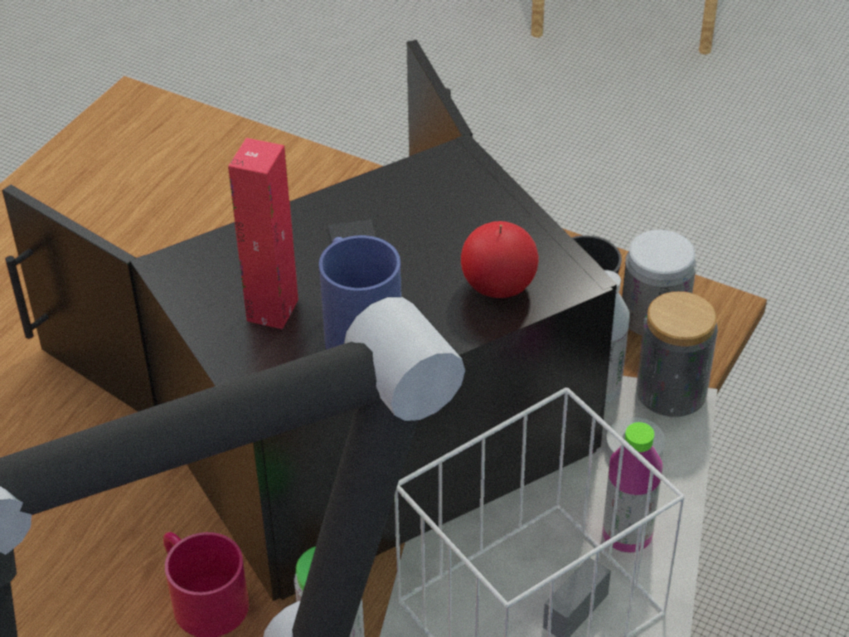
Operator: the depth at the jar at <656, 271>? I need it in feet.
Robot: That's 6.4 feet.
Operator: Find the depth of the box at <264, 231>. I need it in feet.
Robot: Estimated at 5.2 feet.
Operator: When you look at this photo, can you tell me which of the two, point <635, 512> or point <418, 372>, is positioned farther away from the camera that took it?
Robot: The farther one is point <635, 512>.
Operator: Say whether the block at <576, 599> sits closer to the lens than point <288, 58> does.
Robot: Yes
